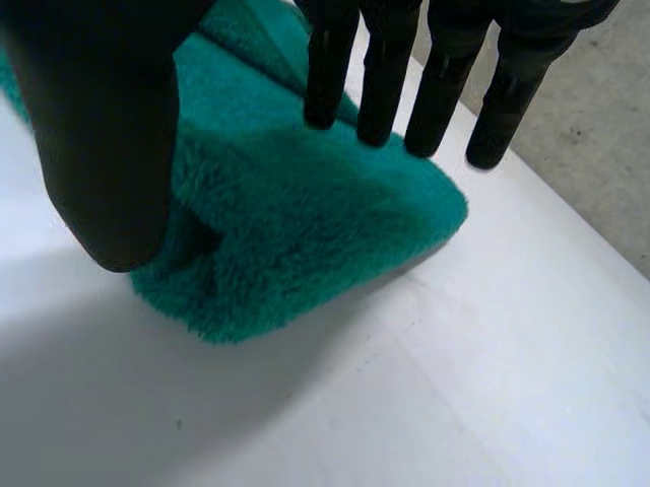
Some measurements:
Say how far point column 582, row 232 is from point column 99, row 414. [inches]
22.8in

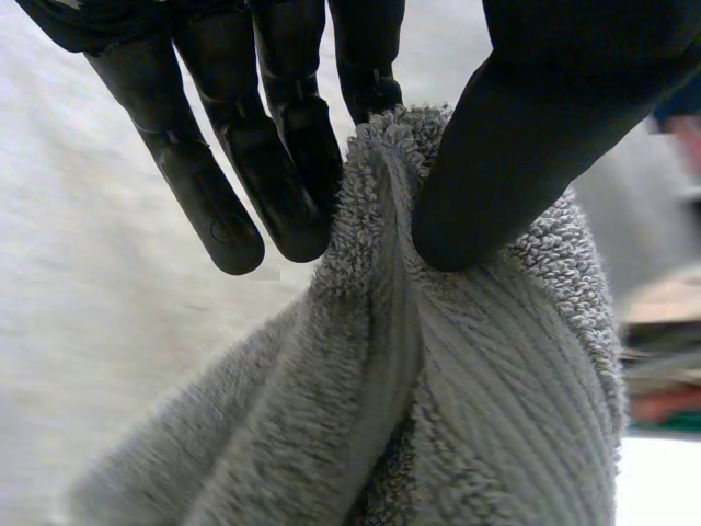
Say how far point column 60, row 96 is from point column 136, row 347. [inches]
14.9in

